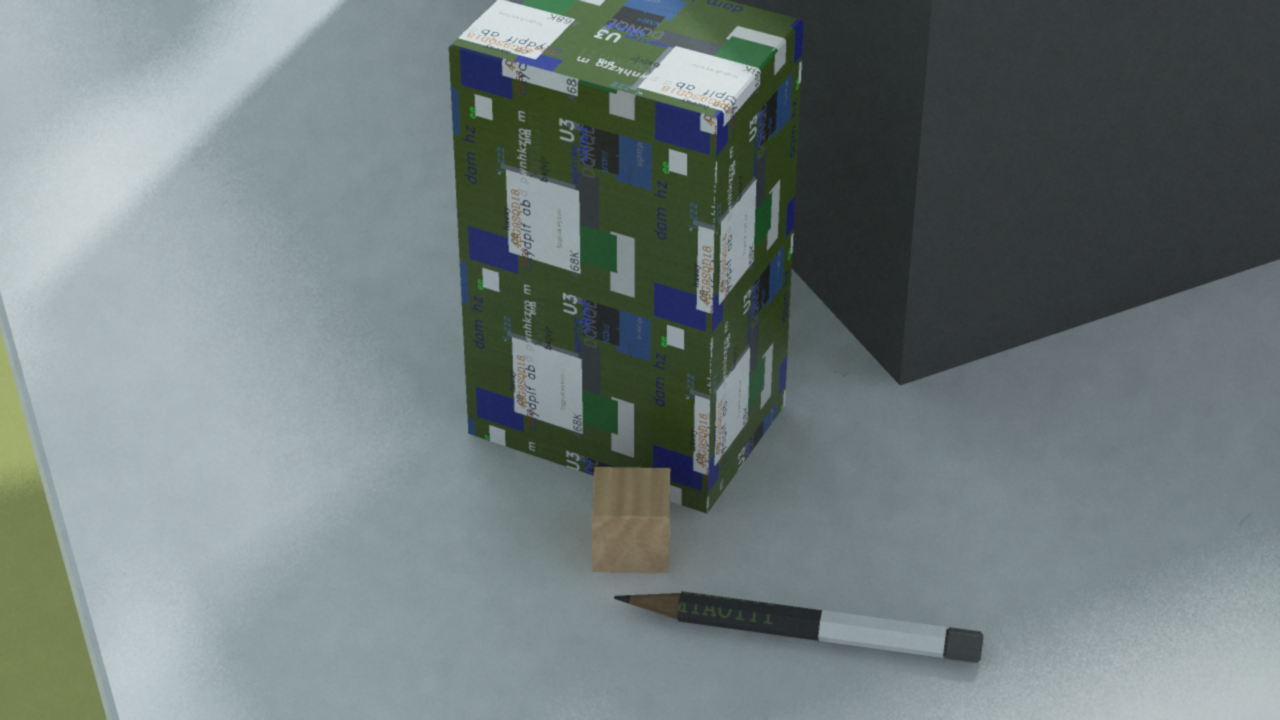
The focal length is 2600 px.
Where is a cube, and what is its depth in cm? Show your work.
Position in the image: (631, 520)
Edge pixels: (631, 468), (631, 572)
Apparent size = 572 − 468 = 104 px
True size ≈ 3.4 cm
Depth = focal length × true size ÷ apparent size = 2600 × 3.4 ÷ 104 = 85.0 cm
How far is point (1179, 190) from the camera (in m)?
0.937
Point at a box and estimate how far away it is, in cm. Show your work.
Position in the image: (627, 230)
Edge pixels: (459, 244), (791, 260)
Apparent size = √((791 − 459)² + (260 − 244)²) = 332 px
True size ≈ 11.1 cm
Depth = focal length × true size ÷ apparent size = 2600 × 11.1 ÷ 332 = 86.9 cm
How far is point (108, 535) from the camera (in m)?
0.865
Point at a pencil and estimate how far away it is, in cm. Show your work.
Position in the image: (814, 624)
Edge pixels: (614, 598), (981, 647)
Apparent size = √((981 − 614)² + (647 − 598)²) = 370 px
True size ≈ 11.8 cm
Depth = focal length × true size ÷ apparent size = 2600 × 11.8 ÷ 370 = 82.9 cm
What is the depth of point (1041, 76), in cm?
87.1
